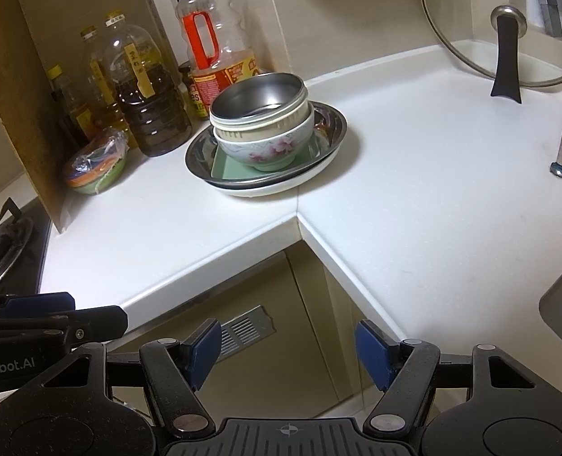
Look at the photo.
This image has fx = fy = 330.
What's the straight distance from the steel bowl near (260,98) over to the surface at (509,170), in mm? 331
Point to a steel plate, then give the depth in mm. (332,126), 424 millimetres
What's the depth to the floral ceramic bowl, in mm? 361
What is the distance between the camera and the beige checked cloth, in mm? Not in this picture
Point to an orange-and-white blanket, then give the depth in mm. Orange-and-white blanket not found
